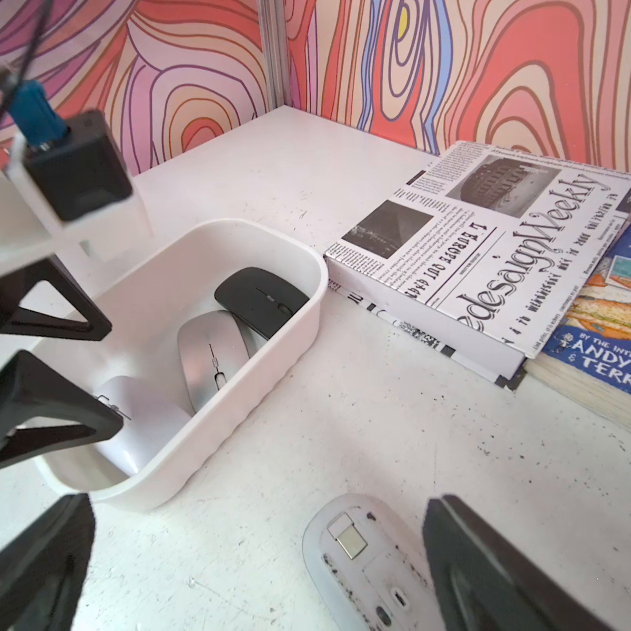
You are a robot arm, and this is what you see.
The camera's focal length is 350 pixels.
To bring the white plastic computer mouse seen at [210, 343] and the gripper together by moving only the gripper, which way should it go in the camera view: right or left? Answer: Left.
Where would you grab the white rounded-rectangular plastic storage box seen at [161, 294], its right or left side, to pull it out toward the nearest side edge of the image? Answer: Left.
With 12 o'clock as straight ahead, which is closer to the direction of the white rounded-rectangular plastic storage box seen at [161, 294] for a viewer at the camera looking where it looks: 9 o'clock or 3 o'clock? Answer: 9 o'clock.
